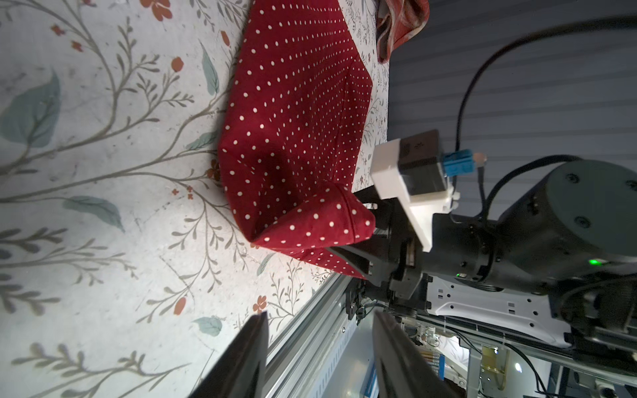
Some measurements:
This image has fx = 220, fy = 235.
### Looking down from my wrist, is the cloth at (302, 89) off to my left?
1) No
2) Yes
2

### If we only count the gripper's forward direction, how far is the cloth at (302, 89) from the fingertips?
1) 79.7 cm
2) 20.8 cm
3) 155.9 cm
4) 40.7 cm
2

